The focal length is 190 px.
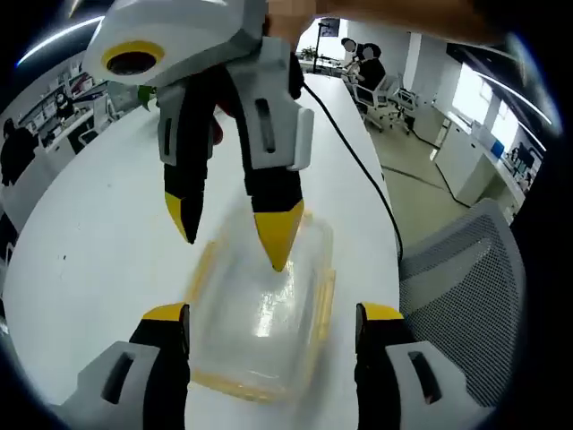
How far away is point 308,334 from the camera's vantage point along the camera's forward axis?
0.180m

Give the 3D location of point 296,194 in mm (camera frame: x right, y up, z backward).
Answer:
(8, 11, -96)

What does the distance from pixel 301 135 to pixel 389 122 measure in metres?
3.659

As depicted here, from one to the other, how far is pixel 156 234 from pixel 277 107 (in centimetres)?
27.7

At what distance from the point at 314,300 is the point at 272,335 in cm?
6.4

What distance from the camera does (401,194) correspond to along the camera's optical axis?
5.077ft

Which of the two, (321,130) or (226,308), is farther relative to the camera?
(321,130)

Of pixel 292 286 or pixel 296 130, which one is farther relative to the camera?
pixel 292 286

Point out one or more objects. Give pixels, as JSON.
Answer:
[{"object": "clear container", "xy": [262, 309]}]

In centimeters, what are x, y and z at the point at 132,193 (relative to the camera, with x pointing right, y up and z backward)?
(-31.5, 5.1, -31.1)

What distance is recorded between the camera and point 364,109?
2357mm

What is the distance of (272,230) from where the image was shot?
10.9 cm

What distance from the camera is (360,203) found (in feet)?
1.007

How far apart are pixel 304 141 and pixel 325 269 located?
7.43 inches

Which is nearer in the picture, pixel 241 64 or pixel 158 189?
pixel 241 64

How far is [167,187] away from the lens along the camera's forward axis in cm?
13.2

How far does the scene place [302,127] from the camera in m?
0.075

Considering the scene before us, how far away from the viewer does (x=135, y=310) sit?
0.175 m
